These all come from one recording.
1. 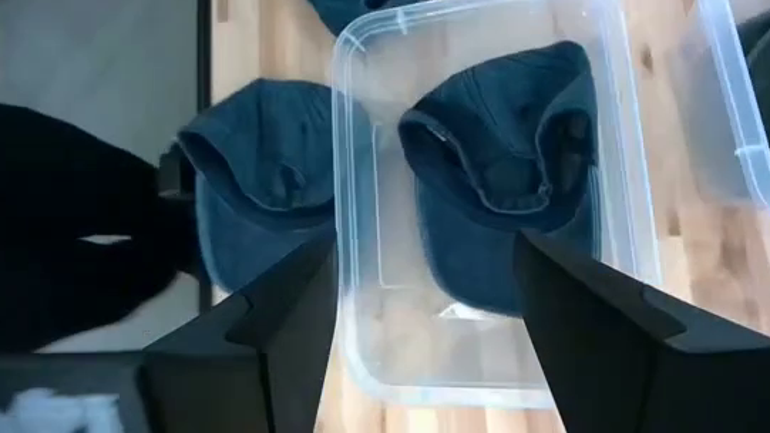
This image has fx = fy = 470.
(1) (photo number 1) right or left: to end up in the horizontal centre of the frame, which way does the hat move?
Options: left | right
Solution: right
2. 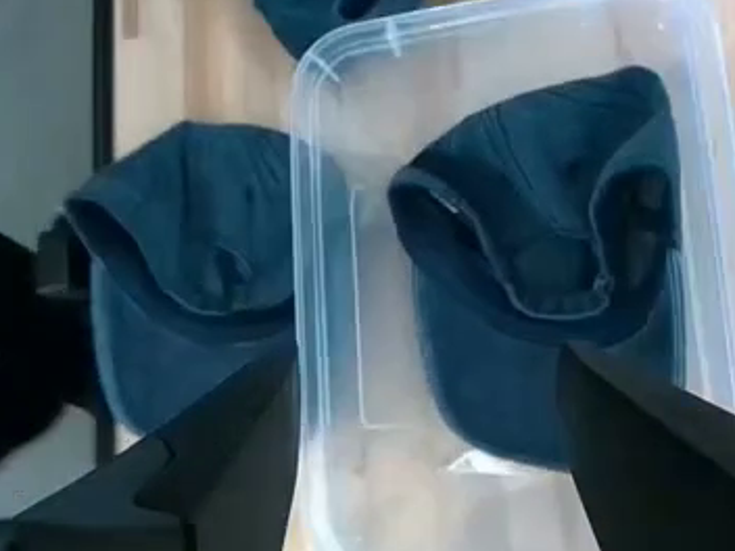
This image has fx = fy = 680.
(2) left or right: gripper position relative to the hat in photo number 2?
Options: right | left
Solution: right
